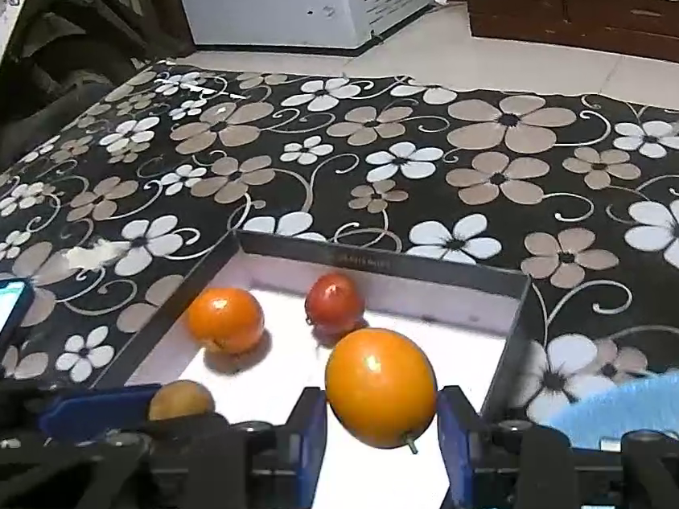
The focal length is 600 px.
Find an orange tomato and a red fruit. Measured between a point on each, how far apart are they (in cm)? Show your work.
Orange tomato: pixel (228, 321), depth ≈ 29.5 cm
Red fruit: pixel (335, 306), depth ≈ 29.9 cm
Gap across the image ≈ 5.5 cm
Depth gap = 29.9 - 29.5 = 0.4 cm
Straight-line distance = √(gap across the image² + depth gap²) = √(5.5² + 0.4²) = 5.5 cm
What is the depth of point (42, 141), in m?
1.090
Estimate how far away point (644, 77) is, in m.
1.472
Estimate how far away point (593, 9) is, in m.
1.557
